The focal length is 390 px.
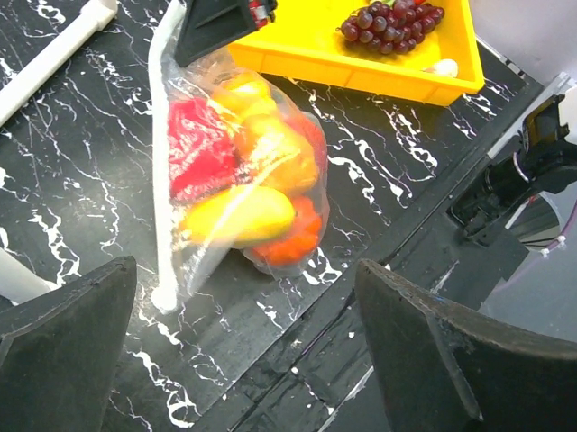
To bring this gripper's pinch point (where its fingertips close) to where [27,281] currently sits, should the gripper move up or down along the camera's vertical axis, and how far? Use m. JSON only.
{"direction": "down", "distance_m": 0.028}

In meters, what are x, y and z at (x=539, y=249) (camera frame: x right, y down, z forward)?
(0.341, 0.046, 0.563)

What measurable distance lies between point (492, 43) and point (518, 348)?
82.6cm

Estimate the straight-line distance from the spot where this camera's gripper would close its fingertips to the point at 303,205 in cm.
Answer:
24.0

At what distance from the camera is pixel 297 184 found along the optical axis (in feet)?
1.222

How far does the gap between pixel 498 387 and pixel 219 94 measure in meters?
0.344

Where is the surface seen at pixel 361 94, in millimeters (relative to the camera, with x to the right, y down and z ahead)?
(105, -178, 588)

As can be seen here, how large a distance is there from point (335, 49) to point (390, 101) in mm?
115

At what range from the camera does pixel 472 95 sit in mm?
649

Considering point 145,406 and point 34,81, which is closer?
point 145,406

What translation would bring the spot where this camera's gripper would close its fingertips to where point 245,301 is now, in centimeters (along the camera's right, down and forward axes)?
(-3.1, 7.6, 28.3)

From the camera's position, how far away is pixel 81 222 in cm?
41.3

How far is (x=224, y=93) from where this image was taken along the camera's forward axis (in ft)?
1.204

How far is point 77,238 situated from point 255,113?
0.236m

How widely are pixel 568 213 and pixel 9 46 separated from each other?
80.6cm

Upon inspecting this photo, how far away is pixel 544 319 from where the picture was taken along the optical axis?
1.716 feet

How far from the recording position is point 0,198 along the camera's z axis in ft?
1.307

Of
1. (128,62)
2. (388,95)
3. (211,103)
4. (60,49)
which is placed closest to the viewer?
(211,103)

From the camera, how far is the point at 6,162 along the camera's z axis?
415mm

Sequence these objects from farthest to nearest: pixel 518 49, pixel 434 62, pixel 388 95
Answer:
1. pixel 518 49
2. pixel 434 62
3. pixel 388 95

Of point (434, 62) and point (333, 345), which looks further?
point (434, 62)

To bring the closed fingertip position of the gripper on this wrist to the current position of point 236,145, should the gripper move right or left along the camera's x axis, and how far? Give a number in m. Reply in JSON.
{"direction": "left", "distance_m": 0.031}

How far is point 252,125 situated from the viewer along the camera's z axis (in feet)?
1.184

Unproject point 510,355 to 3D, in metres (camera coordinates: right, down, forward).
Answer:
(0.035, 0.022, 0.065)

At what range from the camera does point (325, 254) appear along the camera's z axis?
0.478 m

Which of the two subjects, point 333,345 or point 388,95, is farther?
point 388,95

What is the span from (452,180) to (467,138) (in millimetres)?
85
